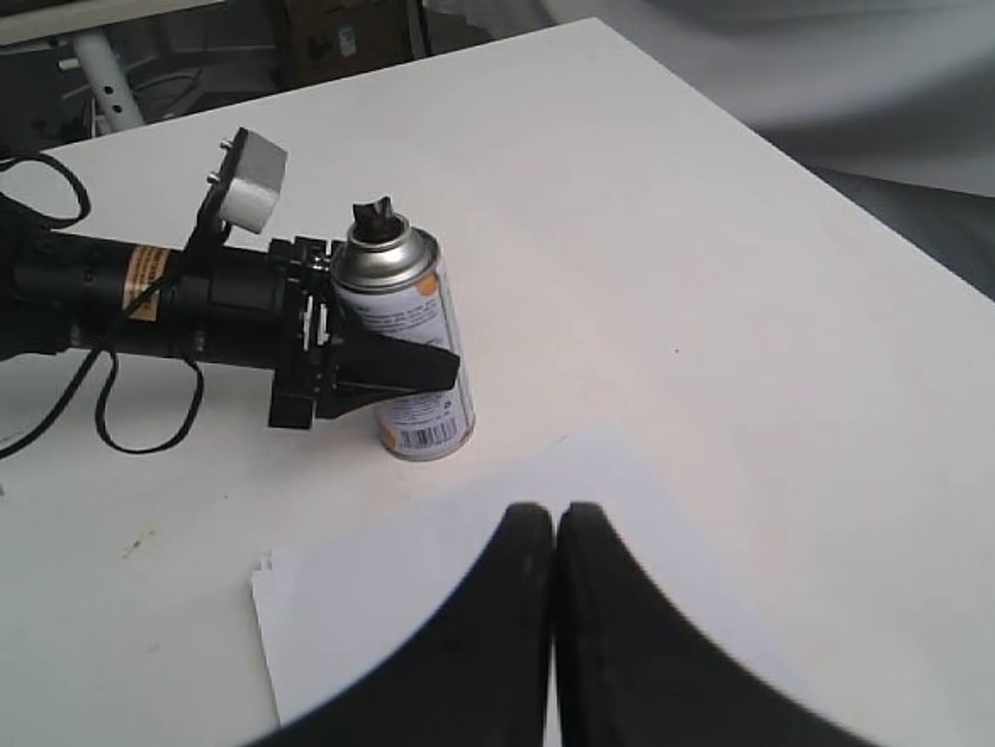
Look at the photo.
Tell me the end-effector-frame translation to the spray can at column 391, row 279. 2.9 inches to the left, 1.2 inches down, 12.4 inches forward
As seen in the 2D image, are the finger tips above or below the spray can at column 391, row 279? below
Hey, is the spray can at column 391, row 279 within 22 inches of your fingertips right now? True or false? true
